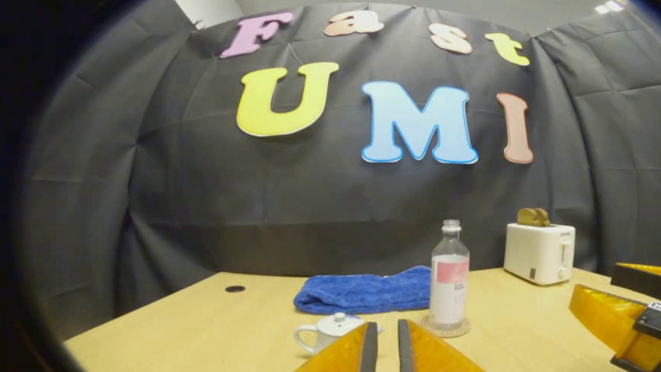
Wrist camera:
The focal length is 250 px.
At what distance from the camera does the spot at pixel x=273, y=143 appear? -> 31 inches
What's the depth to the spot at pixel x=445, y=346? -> 3 inches
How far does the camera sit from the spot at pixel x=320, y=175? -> 29 inches
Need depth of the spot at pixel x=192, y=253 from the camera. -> 30 inches
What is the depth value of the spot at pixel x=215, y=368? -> 9 inches
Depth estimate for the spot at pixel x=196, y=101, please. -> 34 inches
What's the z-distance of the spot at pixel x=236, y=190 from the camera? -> 30 inches
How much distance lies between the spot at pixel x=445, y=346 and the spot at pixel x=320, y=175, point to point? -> 27 inches
